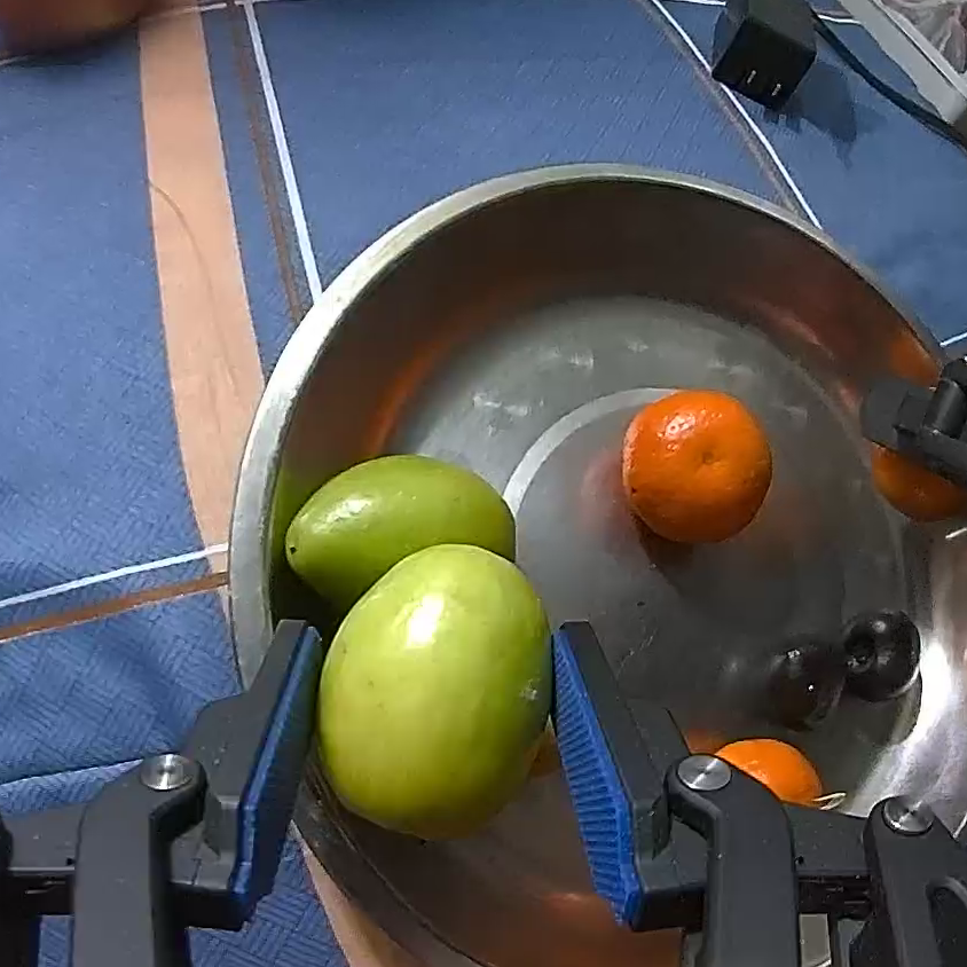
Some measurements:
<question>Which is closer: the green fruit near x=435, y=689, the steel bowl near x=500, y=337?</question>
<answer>It looks like the green fruit is nearer.</answer>
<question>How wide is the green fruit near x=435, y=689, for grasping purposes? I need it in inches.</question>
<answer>That'd be about 1.4 in.</answer>
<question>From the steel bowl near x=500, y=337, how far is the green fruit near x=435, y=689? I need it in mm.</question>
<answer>Straight line: 120 mm.</answer>
